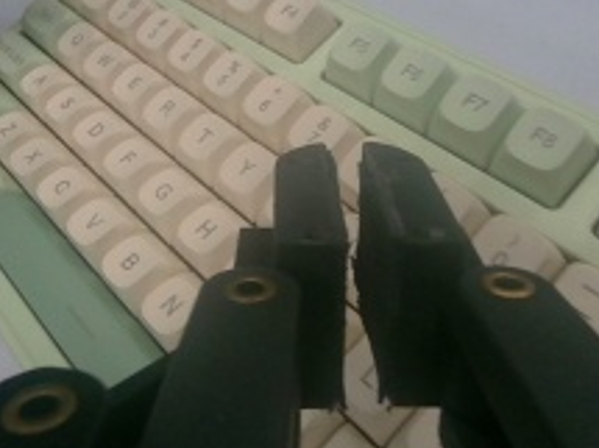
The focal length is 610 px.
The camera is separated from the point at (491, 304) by 7.0 cm.
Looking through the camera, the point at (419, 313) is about 7.9 cm away.
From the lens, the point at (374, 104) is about 16.2 cm away.
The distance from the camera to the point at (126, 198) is 16.9 cm.
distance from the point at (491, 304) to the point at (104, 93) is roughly 16.0 cm
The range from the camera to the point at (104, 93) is 19.4 cm.
